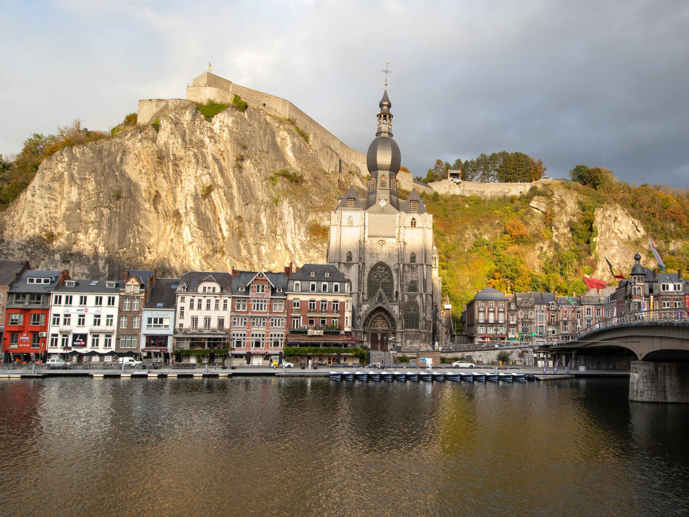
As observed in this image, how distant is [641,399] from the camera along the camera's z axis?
116 ft

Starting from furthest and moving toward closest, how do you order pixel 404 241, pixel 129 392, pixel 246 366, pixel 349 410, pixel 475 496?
pixel 404 241 > pixel 246 366 > pixel 129 392 > pixel 349 410 > pixel 475 496

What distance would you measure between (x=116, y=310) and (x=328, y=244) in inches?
1100

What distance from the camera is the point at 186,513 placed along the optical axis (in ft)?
50.8

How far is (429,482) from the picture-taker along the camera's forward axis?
1845cm

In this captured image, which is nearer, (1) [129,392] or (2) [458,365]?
(1) [129,392]

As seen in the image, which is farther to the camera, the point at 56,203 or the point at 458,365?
the point at 56,203

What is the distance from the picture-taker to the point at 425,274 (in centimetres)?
6838

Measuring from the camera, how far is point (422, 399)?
119ft

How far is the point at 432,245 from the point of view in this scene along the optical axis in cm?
7353

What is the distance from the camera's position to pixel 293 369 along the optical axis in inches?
1976

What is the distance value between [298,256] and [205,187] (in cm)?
1563

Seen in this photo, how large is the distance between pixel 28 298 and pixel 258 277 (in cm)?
2082

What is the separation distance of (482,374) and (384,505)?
1354 inches

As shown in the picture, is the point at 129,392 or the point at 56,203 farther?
the point at 56,203

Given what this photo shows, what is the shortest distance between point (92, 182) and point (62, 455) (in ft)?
203

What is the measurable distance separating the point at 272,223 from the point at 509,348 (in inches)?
1462

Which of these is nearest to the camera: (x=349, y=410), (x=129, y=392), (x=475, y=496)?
(x=475, y=496)

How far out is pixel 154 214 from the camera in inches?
3033

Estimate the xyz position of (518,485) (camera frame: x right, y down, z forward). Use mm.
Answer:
(5531, 7201, 18026)

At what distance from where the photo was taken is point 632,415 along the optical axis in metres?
31.0

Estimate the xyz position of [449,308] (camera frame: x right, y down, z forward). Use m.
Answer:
(14.21, 6.78, 76.76)

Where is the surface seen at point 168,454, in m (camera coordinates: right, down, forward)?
(-6.47, 7.22, 21.33)
